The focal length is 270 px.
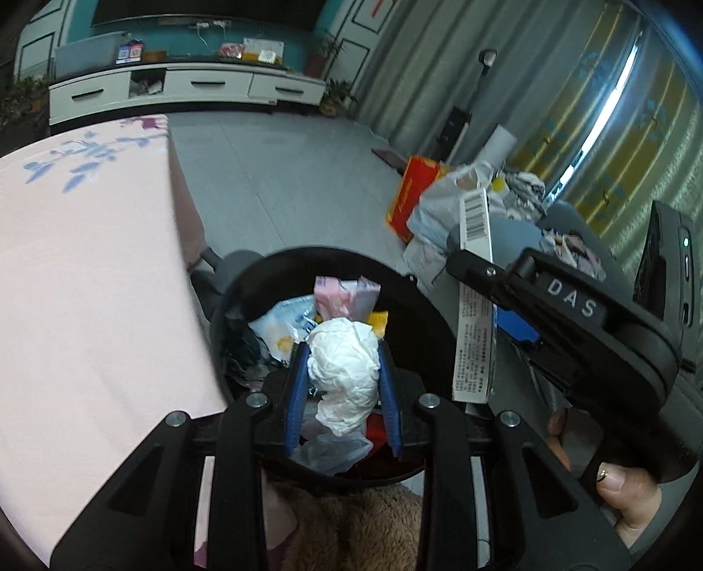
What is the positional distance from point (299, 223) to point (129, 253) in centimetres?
76.3

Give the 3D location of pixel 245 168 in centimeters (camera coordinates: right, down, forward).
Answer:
(-40.4, -49.1, 102.3)

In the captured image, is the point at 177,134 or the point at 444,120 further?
the point at 444,120

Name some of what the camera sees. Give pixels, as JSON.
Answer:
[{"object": "black bin", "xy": [245, 281]}]

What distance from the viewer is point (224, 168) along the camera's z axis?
38.14 inches

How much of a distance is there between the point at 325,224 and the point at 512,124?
5.045ft

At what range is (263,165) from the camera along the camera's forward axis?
3.578 feet

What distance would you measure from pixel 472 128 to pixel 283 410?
2125 millimetres

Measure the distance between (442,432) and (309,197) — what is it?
1074 millimetres

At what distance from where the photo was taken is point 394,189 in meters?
1.495

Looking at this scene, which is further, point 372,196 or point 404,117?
point 404,117

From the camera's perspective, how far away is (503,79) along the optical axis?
1206 millimetres

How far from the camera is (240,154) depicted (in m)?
1.088

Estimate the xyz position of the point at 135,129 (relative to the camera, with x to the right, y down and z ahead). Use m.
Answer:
(-0.339, -0.255, 0.290)

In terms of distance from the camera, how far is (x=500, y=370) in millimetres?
521

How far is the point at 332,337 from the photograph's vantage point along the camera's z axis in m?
0.117

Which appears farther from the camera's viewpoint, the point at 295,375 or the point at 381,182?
the point at 381,182

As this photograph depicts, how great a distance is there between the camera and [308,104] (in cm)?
187.9
